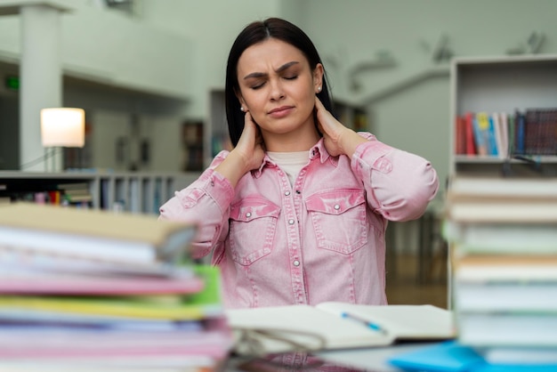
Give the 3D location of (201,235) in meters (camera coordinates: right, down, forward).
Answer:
(-0.17, 0.11, 1.61)

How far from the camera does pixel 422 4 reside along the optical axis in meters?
9.52

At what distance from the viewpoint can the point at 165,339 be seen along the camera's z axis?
0.69m

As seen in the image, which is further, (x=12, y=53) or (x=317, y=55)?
(x=12, y=53)

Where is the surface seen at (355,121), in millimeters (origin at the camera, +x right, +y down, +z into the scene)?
(986, -827, 9453)

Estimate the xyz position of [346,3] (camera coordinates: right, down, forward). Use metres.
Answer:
(0.91, -2.45, 9.87)

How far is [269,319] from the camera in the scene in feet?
3.30

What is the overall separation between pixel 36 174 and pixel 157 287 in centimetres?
304

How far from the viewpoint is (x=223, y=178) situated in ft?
5.45

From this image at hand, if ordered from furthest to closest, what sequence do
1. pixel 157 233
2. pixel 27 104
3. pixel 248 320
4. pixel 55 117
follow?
pixel 27 104
pixel 55 117
pixel 248 320
pixel 157 233

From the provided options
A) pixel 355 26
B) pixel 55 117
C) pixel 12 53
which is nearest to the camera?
pixel 55 117

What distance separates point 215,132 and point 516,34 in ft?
15.0

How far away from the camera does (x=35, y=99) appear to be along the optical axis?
479cm

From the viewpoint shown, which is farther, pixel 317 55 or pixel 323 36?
pixel 323 36

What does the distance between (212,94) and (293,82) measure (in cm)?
461

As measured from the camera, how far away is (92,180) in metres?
4.11

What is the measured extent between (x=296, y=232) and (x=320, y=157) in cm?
22

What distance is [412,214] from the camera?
166 centimetres

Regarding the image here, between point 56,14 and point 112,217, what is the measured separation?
446cm

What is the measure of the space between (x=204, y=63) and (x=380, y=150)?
8142 millimetres

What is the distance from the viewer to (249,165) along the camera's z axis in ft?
5.74

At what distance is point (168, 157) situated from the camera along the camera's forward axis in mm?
9516

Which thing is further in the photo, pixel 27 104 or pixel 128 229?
pixel 27 104
